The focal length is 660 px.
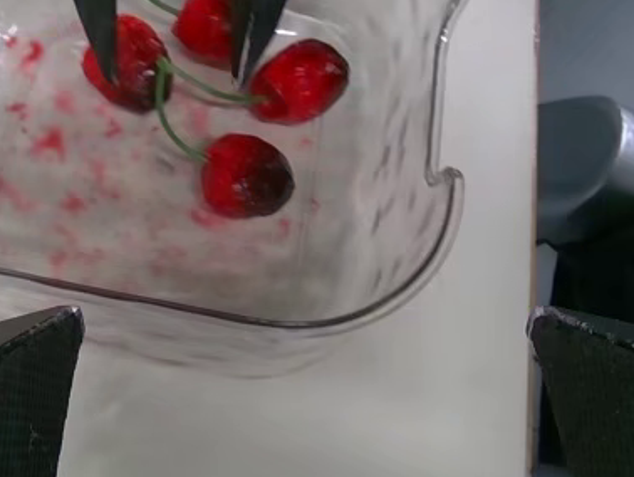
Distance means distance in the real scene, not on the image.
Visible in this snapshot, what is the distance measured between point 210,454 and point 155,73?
0.419 feet

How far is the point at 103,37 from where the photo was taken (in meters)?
0.18

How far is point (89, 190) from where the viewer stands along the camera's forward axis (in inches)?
8.32

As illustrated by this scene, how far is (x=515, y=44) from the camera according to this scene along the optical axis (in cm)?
28.0

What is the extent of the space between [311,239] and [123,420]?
84 mm

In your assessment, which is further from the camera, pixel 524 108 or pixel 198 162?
pixel 524 108

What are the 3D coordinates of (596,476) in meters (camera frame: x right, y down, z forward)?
(0.035, 0.030, 0.086)

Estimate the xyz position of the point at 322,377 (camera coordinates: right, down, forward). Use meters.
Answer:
(0.002, 0.043, 0.205)

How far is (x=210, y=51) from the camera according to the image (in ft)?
0.77

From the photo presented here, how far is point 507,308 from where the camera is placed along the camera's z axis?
0.23m

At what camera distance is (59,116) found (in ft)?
0.72

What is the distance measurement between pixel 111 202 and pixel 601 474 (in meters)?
0.17

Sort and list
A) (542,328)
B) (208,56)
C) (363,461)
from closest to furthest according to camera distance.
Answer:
(542,328) → (363,461) → (208,56)

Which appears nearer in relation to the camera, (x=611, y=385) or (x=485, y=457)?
(x=611, y=385)

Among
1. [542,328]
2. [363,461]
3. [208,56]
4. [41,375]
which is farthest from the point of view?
[208,56]

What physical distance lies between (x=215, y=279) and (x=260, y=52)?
0.07m

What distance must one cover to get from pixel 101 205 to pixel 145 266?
2.5 centimetres

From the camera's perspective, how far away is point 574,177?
0.41m

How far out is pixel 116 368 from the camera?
190 mm

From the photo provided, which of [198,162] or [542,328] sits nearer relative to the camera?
[542,328]

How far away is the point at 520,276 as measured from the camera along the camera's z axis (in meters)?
0.24

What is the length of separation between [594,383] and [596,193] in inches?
13.38

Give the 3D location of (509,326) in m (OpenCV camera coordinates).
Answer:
(0.064, 0.030, 0.229)
